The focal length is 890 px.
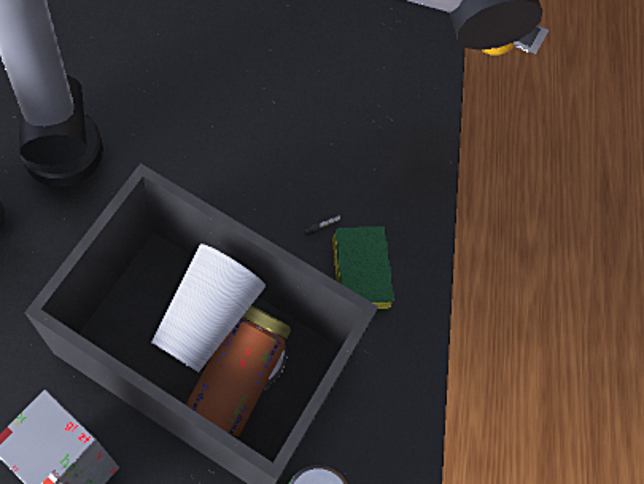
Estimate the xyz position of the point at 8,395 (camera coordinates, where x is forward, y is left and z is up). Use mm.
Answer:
(1025, 362, -177)

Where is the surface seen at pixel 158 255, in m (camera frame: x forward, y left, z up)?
(1.100, 0.204, -0.017)

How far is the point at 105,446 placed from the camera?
101.8 centimetres

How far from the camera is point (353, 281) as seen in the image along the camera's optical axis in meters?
1.081

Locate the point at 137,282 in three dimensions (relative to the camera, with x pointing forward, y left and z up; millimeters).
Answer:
(1085, 227, -50)

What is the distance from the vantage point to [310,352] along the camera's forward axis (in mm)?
1077

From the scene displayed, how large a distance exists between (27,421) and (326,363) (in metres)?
0.376

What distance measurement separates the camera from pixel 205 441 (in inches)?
36.29

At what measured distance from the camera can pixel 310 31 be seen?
1244mm

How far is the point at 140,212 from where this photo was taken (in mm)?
1018

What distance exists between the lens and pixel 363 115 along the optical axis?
1.204 metres

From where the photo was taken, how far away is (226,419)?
0.952 metres

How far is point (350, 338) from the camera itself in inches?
36.04
